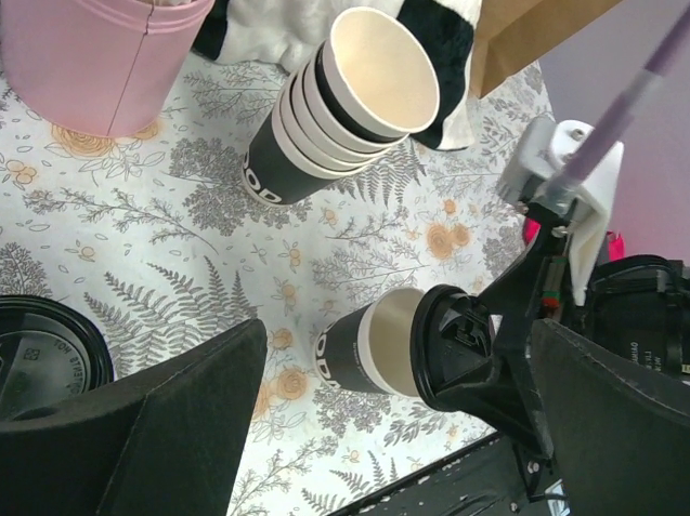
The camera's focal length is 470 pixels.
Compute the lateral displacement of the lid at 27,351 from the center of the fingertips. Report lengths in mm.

left by 214

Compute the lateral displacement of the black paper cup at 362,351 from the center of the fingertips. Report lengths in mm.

left by 31

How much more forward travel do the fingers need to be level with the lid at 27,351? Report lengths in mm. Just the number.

49

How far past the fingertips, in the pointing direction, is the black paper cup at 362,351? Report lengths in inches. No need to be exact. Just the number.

3

